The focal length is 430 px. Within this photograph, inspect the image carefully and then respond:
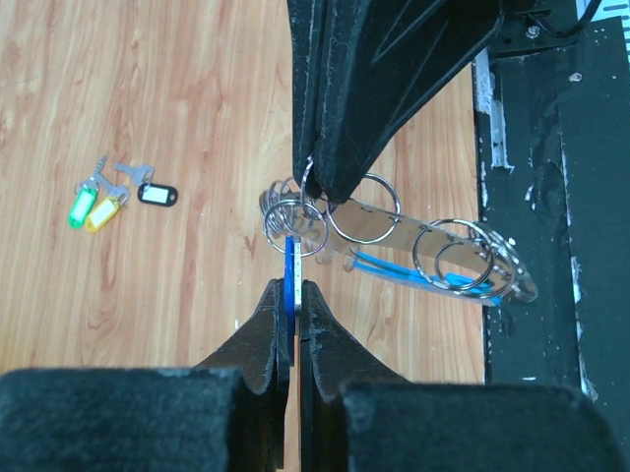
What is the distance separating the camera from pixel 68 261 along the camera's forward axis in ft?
1.471

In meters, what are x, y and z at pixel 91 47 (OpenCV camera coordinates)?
(-0.275, -0.232, 0.510)

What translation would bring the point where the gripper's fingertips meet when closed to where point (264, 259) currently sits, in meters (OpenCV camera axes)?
(-0.040, 0.003, 0.247)

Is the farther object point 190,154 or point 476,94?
point 190,154

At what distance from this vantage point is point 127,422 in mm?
32

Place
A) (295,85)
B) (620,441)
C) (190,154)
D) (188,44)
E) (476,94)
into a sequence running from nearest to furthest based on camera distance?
(295,85) < (620,441) < (476,94) < (190,154) < (188,44)

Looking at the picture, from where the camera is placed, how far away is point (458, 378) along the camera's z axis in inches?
13.28

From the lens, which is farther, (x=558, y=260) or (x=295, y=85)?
(x=558, y=260)

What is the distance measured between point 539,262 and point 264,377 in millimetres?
328

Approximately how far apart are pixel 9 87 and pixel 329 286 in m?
0.496

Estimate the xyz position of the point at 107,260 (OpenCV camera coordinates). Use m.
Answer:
(-0.218, 0.025, 0.437)

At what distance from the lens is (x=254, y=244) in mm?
402

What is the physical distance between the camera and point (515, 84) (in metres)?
0.376

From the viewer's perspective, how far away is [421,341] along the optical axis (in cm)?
35.0

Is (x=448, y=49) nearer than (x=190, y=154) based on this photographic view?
Yes

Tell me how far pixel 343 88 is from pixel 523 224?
291 mm

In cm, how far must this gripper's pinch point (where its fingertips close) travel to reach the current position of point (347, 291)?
22.7

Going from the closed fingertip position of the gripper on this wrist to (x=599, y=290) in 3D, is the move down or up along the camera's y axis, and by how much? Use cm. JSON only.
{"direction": "down", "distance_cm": 2.2}

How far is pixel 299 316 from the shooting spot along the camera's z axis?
4.37 inches

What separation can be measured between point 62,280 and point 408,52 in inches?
17.73

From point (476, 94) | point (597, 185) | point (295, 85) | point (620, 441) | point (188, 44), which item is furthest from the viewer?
point (188, 44)

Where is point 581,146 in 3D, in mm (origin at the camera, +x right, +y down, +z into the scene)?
(215, -73, 350)

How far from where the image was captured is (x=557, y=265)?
1.102ft

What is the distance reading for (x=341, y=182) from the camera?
121mm

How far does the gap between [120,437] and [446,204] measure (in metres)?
0.364

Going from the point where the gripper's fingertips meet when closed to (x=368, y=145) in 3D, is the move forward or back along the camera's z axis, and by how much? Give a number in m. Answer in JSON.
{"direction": "back", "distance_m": 0.025}

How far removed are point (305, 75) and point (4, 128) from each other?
1.851 ft
